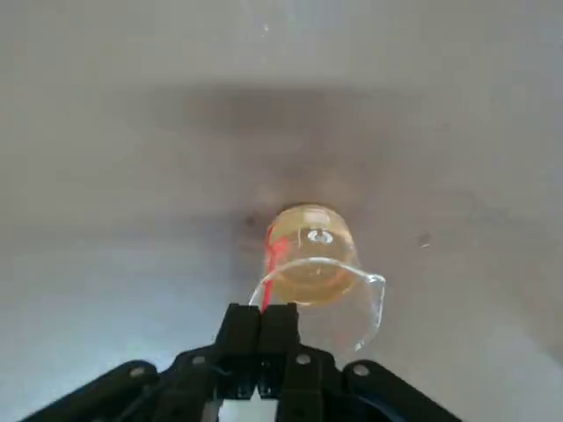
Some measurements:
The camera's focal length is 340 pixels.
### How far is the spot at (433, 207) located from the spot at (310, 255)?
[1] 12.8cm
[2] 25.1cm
[1] 12.8cm

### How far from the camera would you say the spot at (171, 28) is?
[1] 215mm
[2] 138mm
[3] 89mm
[1] 215mm

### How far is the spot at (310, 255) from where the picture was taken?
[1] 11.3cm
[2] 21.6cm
[2] 21.6cm

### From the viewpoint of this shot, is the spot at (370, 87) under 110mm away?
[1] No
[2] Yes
[1] No

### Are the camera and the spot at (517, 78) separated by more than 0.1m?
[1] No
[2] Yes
[2] Yes

